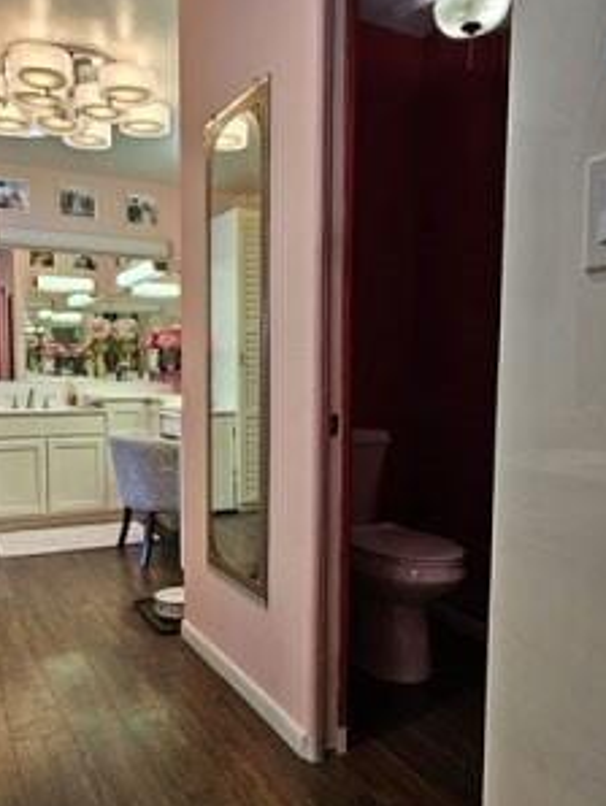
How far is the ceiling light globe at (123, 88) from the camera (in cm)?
327.3
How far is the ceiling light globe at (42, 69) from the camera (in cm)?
313.7
